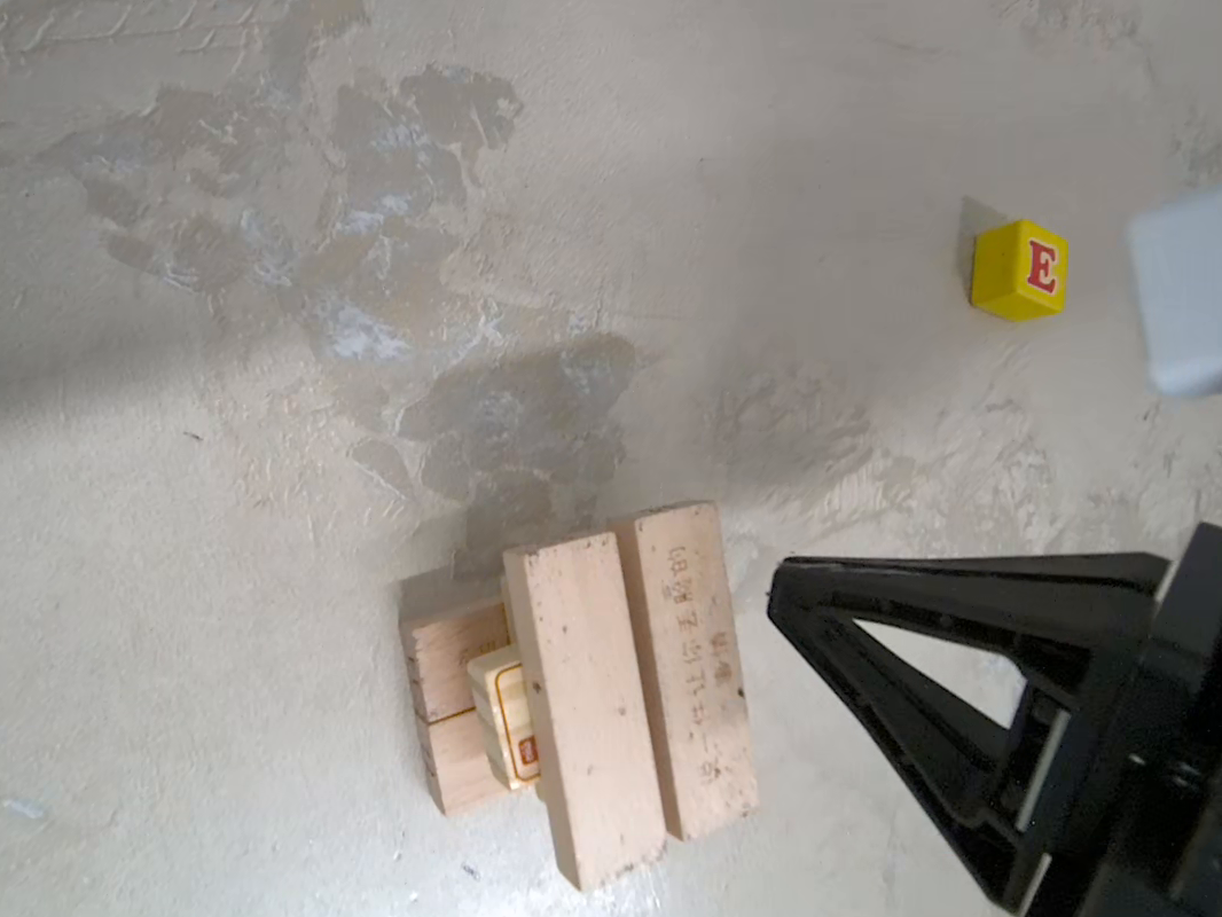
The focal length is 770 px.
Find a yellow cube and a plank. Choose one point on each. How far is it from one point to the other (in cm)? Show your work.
Yellow cube: pixel (1019, 264), depth ≈ 30.0 cm
Plank: pixel (569, 618), depth ≈ 17.8 cm
Offset in the image plane ≈ 21.3 cm
Depth offset = 30.0 - 17.8 = 12.2 cm
Distance = sqrt(offset in the image plane^2 + depth offset^2) = sqrt(21.3^2 + 12.2^2) = 24.5 cm
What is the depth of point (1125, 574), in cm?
15.8
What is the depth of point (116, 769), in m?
0.195
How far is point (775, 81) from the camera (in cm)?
28.3
